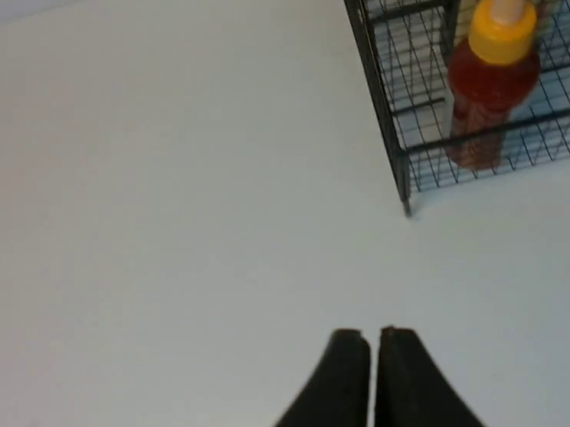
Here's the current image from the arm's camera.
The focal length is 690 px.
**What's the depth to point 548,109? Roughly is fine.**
Roughly 50 cm.

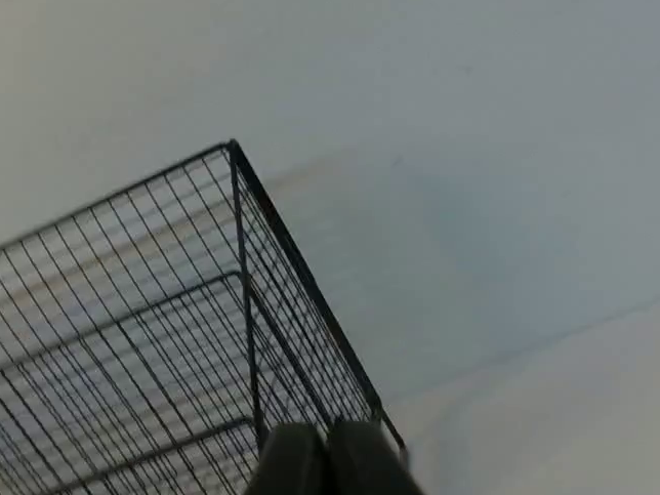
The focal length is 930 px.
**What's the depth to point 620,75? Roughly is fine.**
Roughly 55 cm.

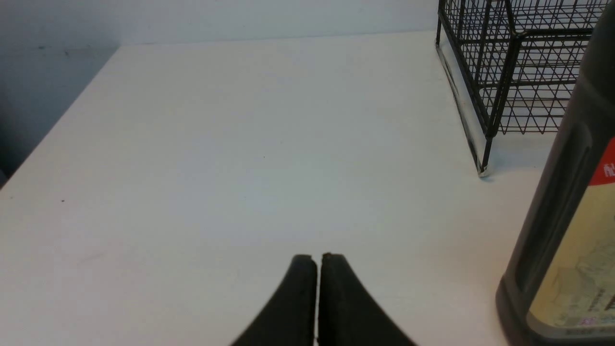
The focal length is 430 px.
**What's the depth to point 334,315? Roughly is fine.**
Roughly 9 cm.

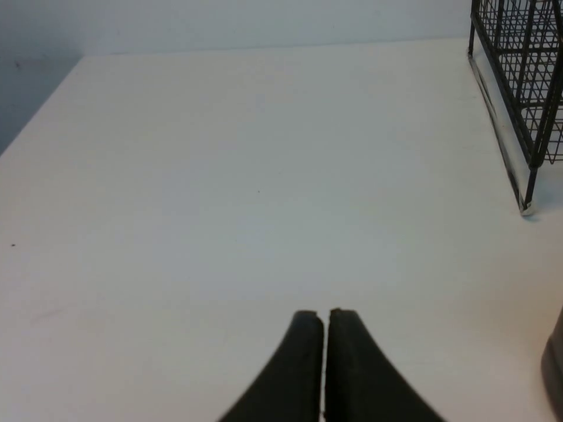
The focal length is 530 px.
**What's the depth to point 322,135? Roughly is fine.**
Roughly 45 cm.

